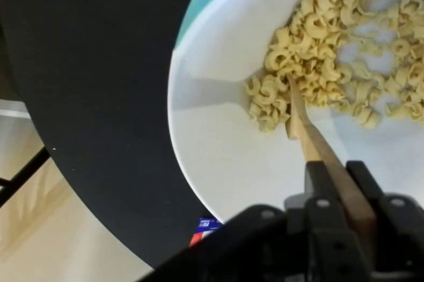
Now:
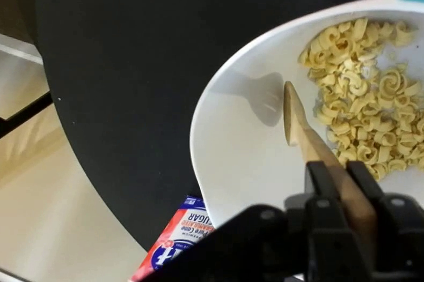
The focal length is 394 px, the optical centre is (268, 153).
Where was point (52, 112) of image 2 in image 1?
[52, 163]
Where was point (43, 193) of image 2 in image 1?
[61, 245]
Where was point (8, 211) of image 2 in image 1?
[31, 269]
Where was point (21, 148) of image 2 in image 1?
[32, 205]
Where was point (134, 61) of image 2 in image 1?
[117, 96]
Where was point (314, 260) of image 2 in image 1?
on the gripper
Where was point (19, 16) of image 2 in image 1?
[4, 77]
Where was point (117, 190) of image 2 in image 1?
[130, 227]
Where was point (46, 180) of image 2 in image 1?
[62, 231]
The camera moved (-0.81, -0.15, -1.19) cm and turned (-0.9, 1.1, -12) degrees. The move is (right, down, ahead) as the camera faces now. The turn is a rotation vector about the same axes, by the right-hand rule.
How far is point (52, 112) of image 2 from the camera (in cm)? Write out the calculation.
In image 1: (52, 163)
Lens distortion: small
Without the rotation = (52, 163) rotated by (0.9, -1.1, 12) degrees = (45, 110)
Disparity in x = 45 - 52 = -7 px, too small to triangulate
Estimated depth ≈ 142.3 cm
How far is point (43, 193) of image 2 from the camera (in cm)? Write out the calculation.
In image 1: (61, 245)
Lens distortion: small
Without the rotation = (61, 245) rotated by (0.9, -1.1, 12) degrees = (38, 193)
Disparity in x = 38 - 43 = -5 px, too small to triangulate
Estimated depth ≈ 121.5 cm
